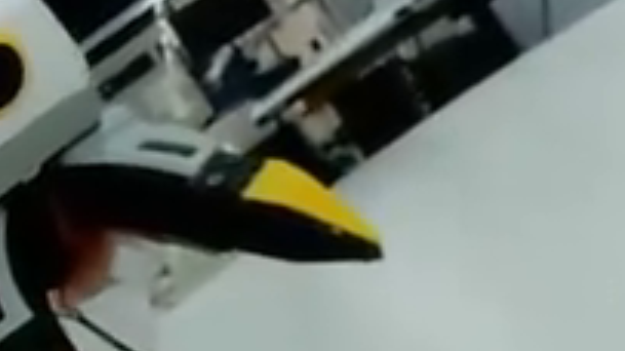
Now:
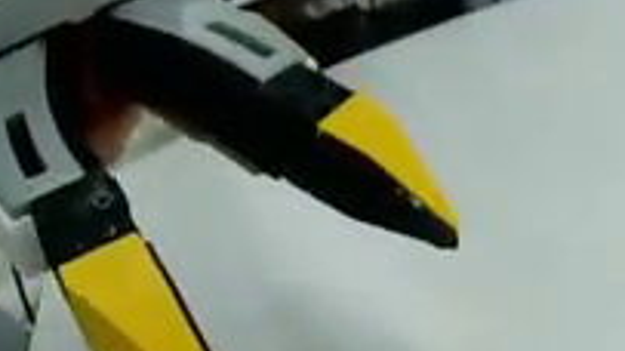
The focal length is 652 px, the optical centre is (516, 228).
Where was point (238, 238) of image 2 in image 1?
[355, 349]
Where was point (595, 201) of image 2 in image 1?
out of view
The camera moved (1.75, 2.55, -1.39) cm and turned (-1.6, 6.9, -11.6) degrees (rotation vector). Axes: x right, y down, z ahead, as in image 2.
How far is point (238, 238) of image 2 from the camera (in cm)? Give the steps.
Same point in image 1: (355, 349)
Lens distortion: too large to triangulate
Estimated depth ≈ 32.1 cm
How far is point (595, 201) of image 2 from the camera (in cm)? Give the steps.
Same point in image 1: out of view, so can't triangulate
Estimated depth ≈ 26.6 cm
